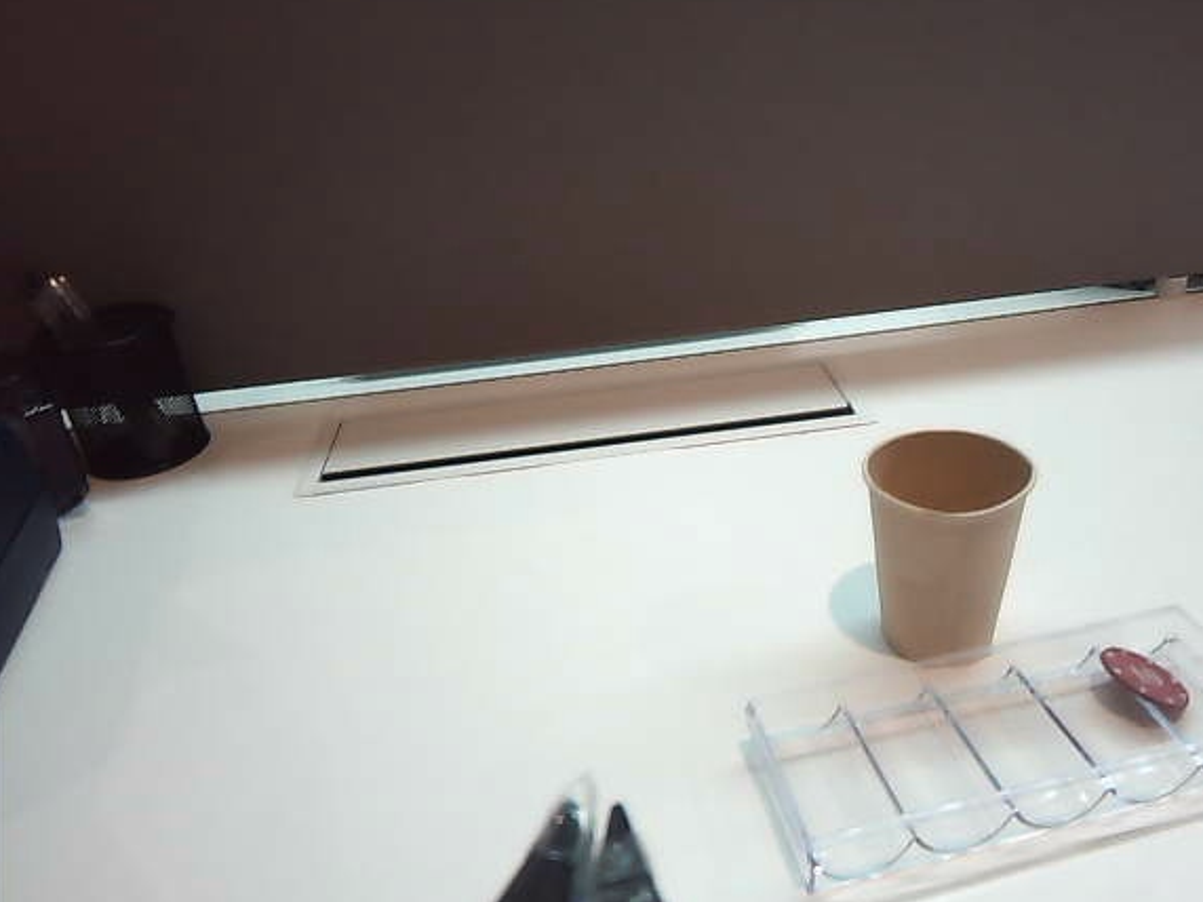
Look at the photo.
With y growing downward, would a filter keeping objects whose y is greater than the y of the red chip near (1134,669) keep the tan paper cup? no
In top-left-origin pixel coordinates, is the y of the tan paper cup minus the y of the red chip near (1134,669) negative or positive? negative
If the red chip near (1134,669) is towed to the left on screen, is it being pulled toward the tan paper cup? yes
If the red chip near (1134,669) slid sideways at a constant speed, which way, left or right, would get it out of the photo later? left
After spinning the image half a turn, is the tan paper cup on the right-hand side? no
